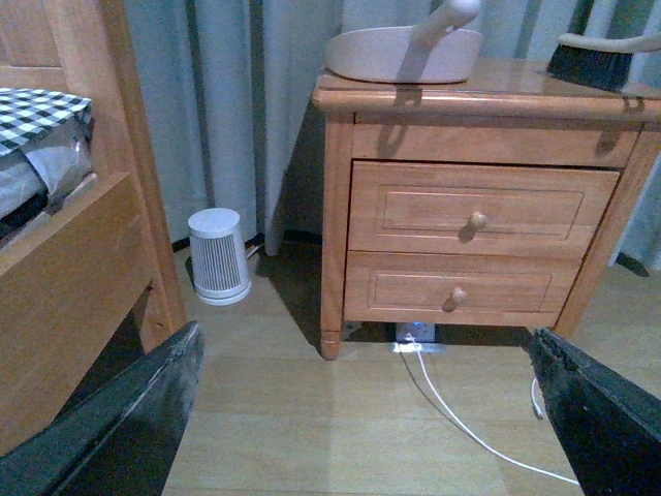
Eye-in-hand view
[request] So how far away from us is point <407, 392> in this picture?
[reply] 73.2 cm
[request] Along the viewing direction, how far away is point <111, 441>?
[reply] 6.7 cm
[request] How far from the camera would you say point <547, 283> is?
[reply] 68.3 cm
